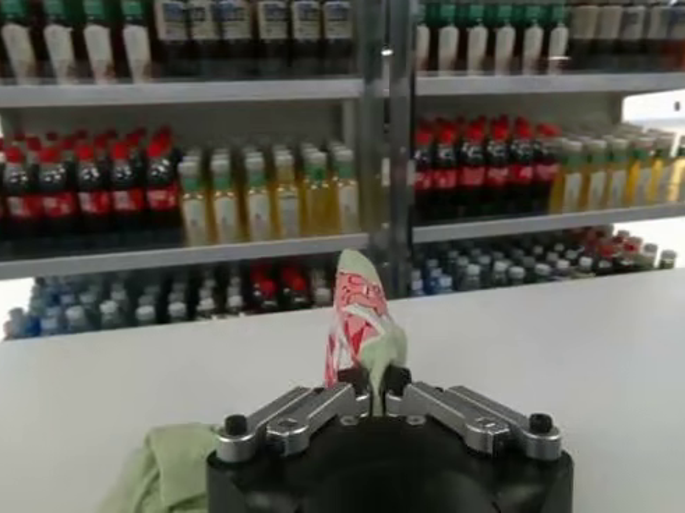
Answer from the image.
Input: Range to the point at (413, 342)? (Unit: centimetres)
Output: 53.1 cm.
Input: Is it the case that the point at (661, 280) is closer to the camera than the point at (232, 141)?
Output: Yes.
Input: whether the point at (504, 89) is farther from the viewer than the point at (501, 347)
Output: Yes.
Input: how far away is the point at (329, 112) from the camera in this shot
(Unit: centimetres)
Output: 137.1 cm.
